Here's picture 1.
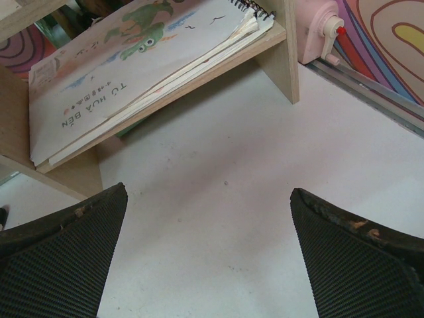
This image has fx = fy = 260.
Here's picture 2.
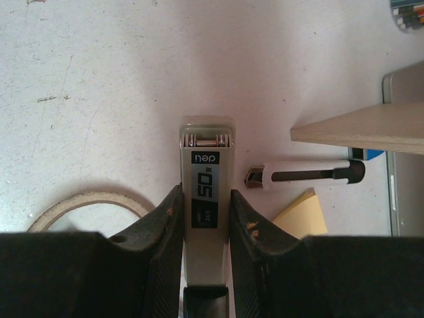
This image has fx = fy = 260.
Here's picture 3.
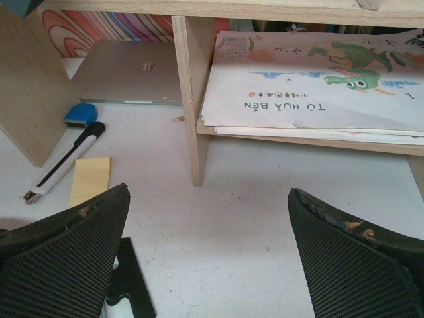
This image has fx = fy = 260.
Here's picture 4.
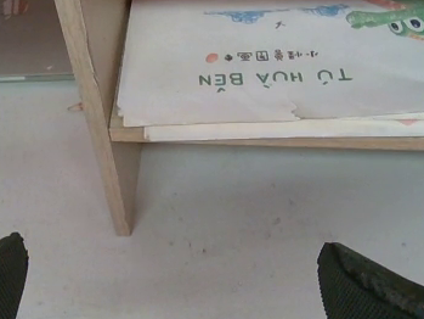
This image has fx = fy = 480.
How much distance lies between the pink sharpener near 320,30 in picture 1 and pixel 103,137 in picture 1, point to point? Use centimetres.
32.3 cm
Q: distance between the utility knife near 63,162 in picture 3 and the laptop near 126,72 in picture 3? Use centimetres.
23.6 cm
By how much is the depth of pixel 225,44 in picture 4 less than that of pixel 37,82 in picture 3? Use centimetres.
8.8 cm
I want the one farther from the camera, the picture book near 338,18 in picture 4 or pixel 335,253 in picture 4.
the picture book near 338,18 in picture 4
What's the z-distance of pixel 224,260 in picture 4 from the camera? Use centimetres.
35.6 cm
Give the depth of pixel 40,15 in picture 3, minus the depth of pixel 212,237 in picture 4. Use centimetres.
20.0 cm
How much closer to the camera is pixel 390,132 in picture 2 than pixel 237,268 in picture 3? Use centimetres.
12.6 cm
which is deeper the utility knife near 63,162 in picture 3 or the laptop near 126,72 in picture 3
the laptop
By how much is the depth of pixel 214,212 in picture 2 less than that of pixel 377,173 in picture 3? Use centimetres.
26.6 cm
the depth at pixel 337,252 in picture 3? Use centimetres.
9.3 cm
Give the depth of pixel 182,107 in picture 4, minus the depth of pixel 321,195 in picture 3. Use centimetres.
-10.8 cm
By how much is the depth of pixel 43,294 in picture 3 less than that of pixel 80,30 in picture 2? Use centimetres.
8.8 cm
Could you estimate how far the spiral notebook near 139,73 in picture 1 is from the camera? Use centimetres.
28.3 cm
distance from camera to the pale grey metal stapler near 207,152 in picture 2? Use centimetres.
11.7 cm
